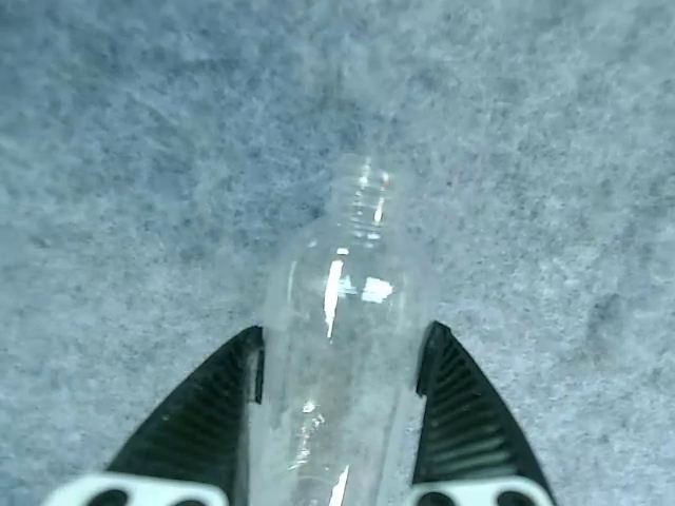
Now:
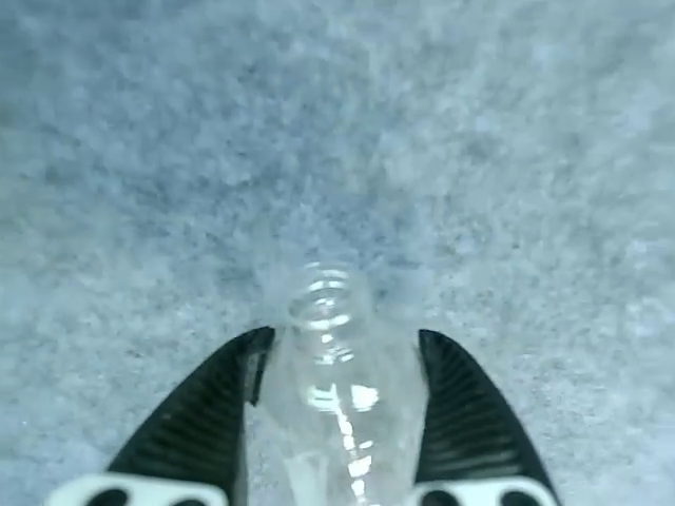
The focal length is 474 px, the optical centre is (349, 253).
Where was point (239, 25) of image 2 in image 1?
out of view
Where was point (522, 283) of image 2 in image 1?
[450, 224]
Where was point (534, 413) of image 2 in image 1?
hidden
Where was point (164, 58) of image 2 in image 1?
out of view
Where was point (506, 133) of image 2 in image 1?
[458, 64]
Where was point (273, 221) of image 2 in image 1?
[219, 111]
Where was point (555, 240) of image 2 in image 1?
[485, 184]
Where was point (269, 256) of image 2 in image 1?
[207, 150]
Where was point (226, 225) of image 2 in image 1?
[168, 105]
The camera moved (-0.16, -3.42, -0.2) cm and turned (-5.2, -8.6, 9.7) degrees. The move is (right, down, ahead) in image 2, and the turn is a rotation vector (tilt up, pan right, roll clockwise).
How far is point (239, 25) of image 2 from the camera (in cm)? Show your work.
In image 1: out of view, so can't triangulate
Depth by eye ~ 10.2 cm
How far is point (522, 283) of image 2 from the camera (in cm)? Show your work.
In image 1: (450, 224)
Lens distortion: small
With the camera's turn undone = (450, 224) rotated by (5.2, 8.6, -9.7) degrees = (518, 154)
Shift in y = 154 - 283 = -129 px
Pixels from centre = 154 - 253 = -99 px
Depth = (focal length * move down - pixels from centre * move ahead) / shift = (474 * (-3.42) - (-99) * (-0.2)) / (-129) = (-1621.08 - 19.8) / (-129) = -1640.88 / (-129) = 12.7 cm
